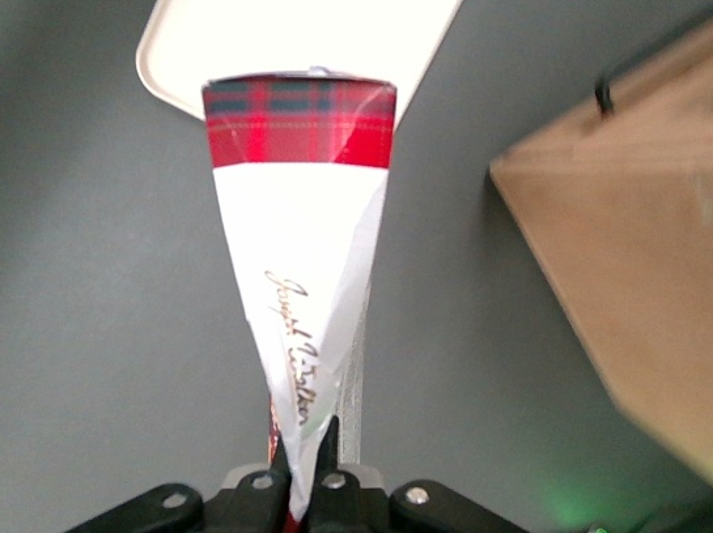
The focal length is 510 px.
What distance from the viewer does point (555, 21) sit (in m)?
0.551

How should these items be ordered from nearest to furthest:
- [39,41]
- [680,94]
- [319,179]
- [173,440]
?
[319,179], [680,94], [39,41], [173,440]

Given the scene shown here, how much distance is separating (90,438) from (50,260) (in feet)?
0.703

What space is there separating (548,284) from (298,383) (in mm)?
550

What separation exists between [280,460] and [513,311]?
1.728 feet

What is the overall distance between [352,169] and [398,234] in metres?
0.466

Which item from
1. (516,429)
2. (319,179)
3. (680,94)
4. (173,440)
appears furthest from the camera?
(516,429)

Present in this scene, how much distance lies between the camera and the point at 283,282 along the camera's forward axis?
4.54 inches

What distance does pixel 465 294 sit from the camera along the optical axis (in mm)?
601

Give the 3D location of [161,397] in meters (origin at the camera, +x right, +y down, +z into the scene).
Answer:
(-0.228, 0.154, 0.583)

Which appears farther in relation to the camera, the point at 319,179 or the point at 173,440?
the point at 173,440

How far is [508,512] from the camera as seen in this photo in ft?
2.197

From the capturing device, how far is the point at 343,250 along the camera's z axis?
11.6 centimetres

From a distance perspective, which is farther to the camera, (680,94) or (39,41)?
(39,41)

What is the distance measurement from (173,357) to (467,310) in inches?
13.68

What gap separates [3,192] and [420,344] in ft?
1.593

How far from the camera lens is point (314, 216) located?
11.5 cm

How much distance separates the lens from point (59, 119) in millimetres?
513

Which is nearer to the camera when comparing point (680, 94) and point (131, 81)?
point (680, 94)

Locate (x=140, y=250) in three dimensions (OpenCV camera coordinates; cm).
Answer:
(-23.6, -1.8, 54.8)

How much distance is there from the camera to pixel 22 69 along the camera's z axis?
1.641ft

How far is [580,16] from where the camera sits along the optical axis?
55.3cm

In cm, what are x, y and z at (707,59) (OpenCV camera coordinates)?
(29.7, -17.6, 43.9)
